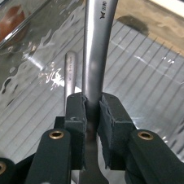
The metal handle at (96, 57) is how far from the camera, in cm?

I'd estimate 8.1 cm.

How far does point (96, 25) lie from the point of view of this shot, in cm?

Depth: 7.8 cm.

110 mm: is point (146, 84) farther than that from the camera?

Yes.

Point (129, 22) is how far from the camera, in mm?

Roughly 222 mm from the viewpoint.

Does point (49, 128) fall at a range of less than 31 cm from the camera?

Yes.

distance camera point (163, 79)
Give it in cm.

19.8 cm from the camera.

